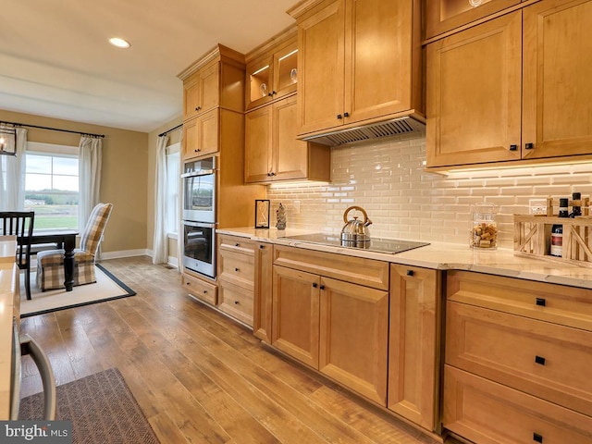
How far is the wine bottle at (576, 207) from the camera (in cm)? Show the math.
Edge pixels: (575, 192), (575, 216)
Physical span: about 12.0 cm
Span in the image = 216 - 192 = 24 px
Focal length: about 290 px
Distance from the camera = focal length * physical span / span in the image = 290 * 12.0 / 24 = 145.0 cm
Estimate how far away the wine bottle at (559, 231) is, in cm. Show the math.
Edge pixels: (564, 197), (554, 256)
Physical span: about 29.2 cm
Span in the image = sqrt((564 - 554)^2 + (256 - 197)^2) = 60 px
Distance from the camera = focal length * physical span / span in the image = 290 * 29.2 / 60 = 141.1 cm
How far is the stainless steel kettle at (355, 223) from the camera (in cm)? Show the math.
Edge pixels: (355, 205), (355, 242)
Physical span: about 24.9 cm
Span in the image = 242 - 205 = 37 px
Distance from the camera = focal length * physical span / span in the image = 290 * 24.9 / 37 = 195.2 cm
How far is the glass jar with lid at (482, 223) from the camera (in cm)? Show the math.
Edge pixels: (484, 203), (483, 248)
Physical span: about 27.3 cm
Span in the image = sqrt((484 - 483)^2 + (248 - 203)^2) = 45 px
Distance from the camera = focal length * physical span / span in the image = 290 * 27.3 / 45 = 175.9 cm
